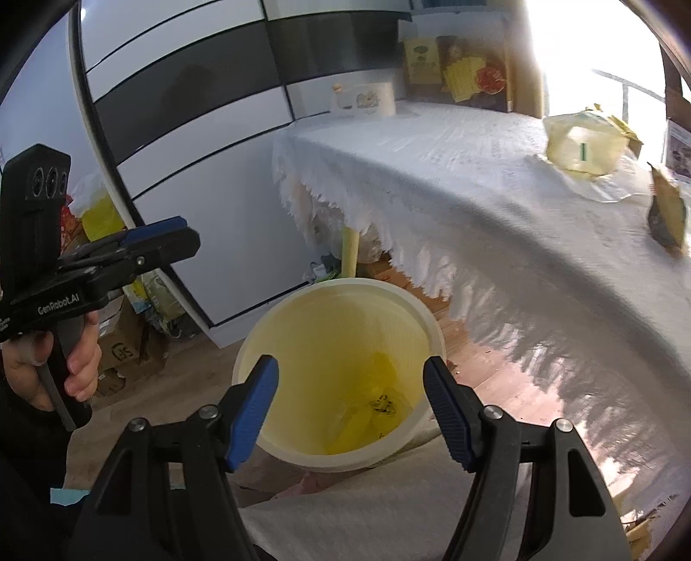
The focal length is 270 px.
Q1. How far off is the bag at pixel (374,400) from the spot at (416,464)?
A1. 185 mm.

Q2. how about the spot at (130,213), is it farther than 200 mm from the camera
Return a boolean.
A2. True

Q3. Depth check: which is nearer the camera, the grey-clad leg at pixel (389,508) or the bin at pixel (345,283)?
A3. The grey-clad leg.

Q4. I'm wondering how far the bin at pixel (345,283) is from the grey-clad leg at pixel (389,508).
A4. 264 mm.

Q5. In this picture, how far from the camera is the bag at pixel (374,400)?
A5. 393 mm.

